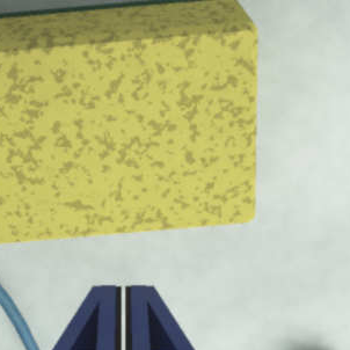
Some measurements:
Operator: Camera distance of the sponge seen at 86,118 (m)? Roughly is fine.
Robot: 0.19
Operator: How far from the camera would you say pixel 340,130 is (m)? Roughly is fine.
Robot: 0.24
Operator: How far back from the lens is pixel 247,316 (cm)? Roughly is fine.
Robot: 28
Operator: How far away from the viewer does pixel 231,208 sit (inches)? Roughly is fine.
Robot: 8
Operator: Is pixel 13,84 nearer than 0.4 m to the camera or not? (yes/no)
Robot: yes
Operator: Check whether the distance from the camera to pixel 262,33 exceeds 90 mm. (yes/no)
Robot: yes
